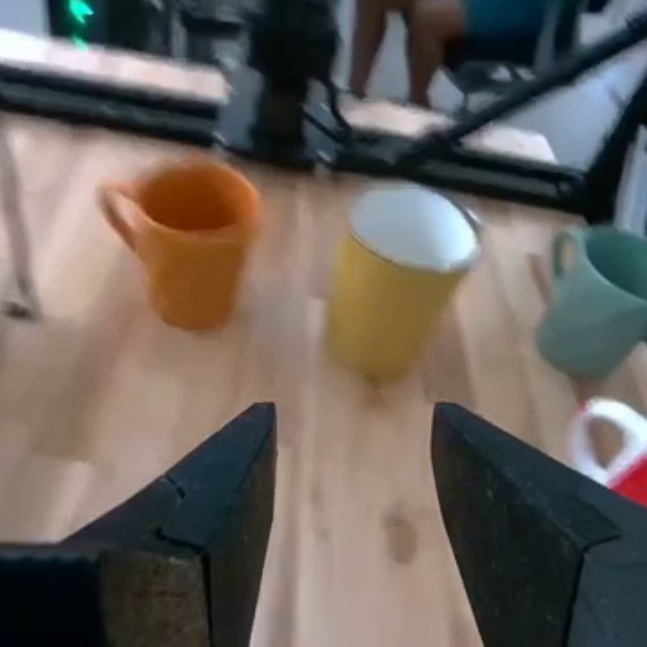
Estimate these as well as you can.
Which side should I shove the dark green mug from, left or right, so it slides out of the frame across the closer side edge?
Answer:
left
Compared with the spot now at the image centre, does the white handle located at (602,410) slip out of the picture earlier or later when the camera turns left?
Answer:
earlier
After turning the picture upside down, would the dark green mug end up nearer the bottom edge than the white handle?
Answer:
yes
